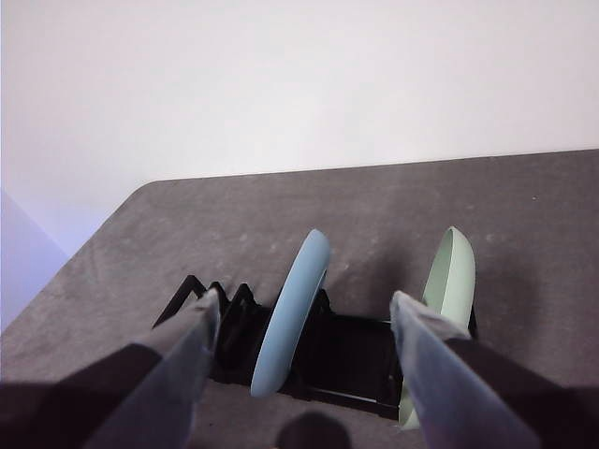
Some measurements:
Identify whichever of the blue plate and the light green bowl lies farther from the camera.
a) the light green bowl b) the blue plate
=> b)
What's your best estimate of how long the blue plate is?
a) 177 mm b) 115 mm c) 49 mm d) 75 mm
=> a)
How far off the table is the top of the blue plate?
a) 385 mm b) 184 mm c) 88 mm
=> b)
